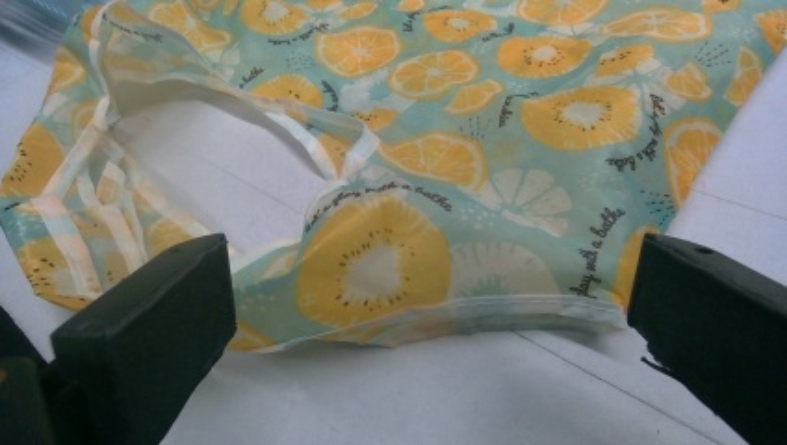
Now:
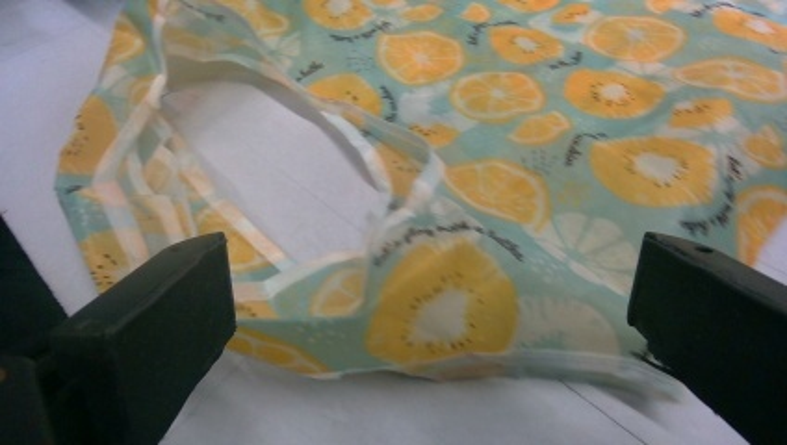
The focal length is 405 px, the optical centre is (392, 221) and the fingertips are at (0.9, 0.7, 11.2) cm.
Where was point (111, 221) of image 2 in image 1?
[48, 229]
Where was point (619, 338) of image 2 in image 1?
[555, 274]
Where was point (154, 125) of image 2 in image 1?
[105, 148]
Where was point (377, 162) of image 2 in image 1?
[321, 151]
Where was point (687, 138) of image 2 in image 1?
[611, 83]
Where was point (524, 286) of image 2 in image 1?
[454, 234]
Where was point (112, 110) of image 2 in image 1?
[56, 135]
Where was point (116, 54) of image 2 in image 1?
[57, 83]
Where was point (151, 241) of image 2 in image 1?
[95, 245]
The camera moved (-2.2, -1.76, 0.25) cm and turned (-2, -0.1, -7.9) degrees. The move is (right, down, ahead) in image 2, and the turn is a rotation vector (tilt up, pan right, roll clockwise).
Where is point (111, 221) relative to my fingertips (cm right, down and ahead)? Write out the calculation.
In image 1: (48, 229)
Lens distortion: small
Without the rotation = (48, 229) rotated by (2, 0.1, 7.9) degrees = (52, 168)
Shift in x = 52 - 111 = -59 px
Pixels from centre = 52 - 392 = -340 px
Depth = (focal length × move right - pixels from centre × move ahead) / shift = (405 × (-2.2) - (-340) × 0.25) / (-59) = (-891 - (-85)) / (-59) = -806 / (-59) = 13.7 cm
Right of the camera = (x - centre x) × depth / focal length = (111 - 392) × 13.7 / 405 = -9.5 cm
Down from the camera = (y - centre y) × depth / focal length = (221 - 221) × 13.7 / 405 = 0.0 cm
Offset = (right, down, depth) - fingertips = (-9.5, 0.0, 13.7) - (0.9, 0.7, 11.2) = (-10.4, -0.7, 2.5) cm
Between the fingers? no
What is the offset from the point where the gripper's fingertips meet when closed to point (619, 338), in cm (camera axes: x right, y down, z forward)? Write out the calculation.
In image 1: (555, 274)
Lens distortion: small
Without the rotation = (555, 274) rotated by (2, 0.1, 7.9) degrees = (547, 282)
Shift in x = 547 - 619 = -72 px
Pixels from centre = 547 - 392 = 155 px
Depth = (focal length × move right - pixels from centre × move ahead) / shift = (405 × (-2.2) - 155 × 0.25) / (-72) = (-891 - 38.75) / (-72) = -929.75 / (-72) = 12.9 cm
Right of the camera = (x - centre x) × depth / focal length = (619 - 392) × 12.9 / 405 = 7.2 cm
Down from the camera = (y - centre y) × depth / focal length = (338 - 221) × 12.9 / 405 = 3.7 cm
Offset = (right, down, depth) - fingertips = (7.2, 3.7, 12.9) - (0.9, 0.7, 11.2) = (6.3, 3.0, 1.7) cm
Between the fingers? no
